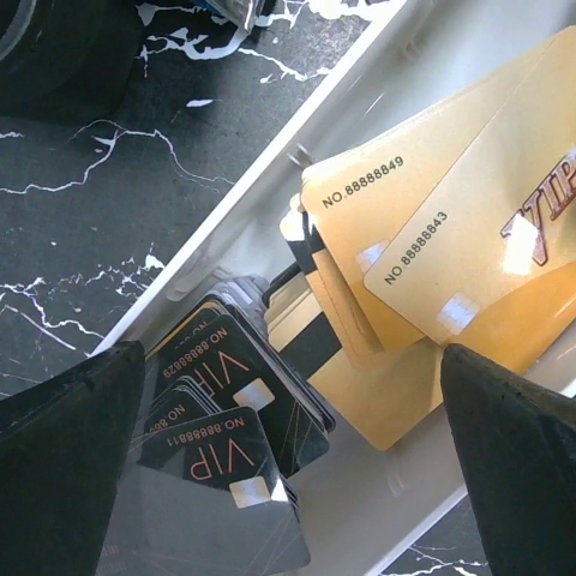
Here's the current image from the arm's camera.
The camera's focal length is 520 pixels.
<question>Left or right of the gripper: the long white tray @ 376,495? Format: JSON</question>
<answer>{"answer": "right"}</answer>
